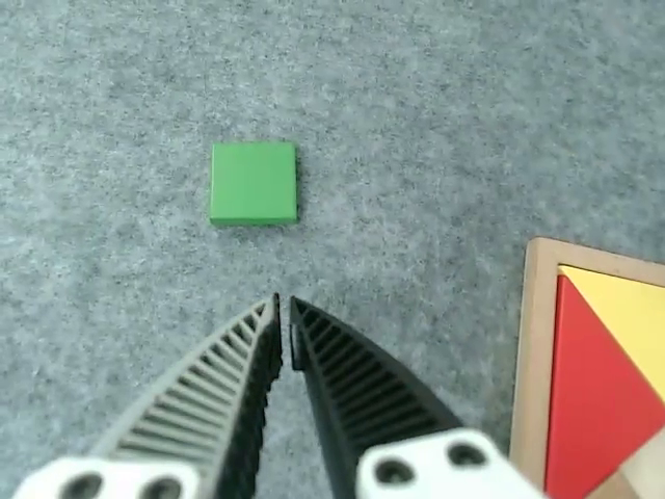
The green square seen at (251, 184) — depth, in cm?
19.1
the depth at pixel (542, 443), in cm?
17.1
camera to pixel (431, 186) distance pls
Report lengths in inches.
8.1
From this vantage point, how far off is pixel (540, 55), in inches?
9.3
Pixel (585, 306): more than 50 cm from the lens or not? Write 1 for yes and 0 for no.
0
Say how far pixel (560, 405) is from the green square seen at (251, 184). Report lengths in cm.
14.3
